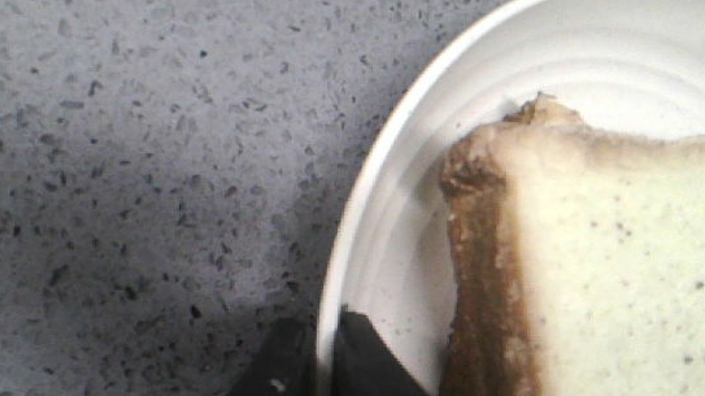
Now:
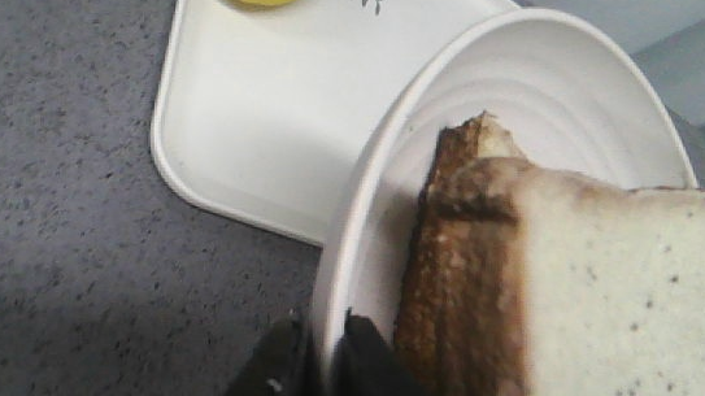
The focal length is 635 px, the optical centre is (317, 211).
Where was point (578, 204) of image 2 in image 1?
moved
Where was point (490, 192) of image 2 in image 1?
moved
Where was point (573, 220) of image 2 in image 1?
moved
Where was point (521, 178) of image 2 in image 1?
moved
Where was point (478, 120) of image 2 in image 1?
moved
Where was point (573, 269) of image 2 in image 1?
moved
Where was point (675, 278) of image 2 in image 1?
out of view
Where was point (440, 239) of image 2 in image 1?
moved
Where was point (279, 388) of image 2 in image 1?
on the gripper
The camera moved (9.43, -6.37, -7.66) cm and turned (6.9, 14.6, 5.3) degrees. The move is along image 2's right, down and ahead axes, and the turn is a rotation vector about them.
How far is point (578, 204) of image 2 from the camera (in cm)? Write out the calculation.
Same point in image 1: it moved, so can't triangulate
Depth by eye ≈ 13.5 cm
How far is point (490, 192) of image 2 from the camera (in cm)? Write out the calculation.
Same point in image 1: it moved, so can't triangulate
Depth by eye ≈ 13.3 cm
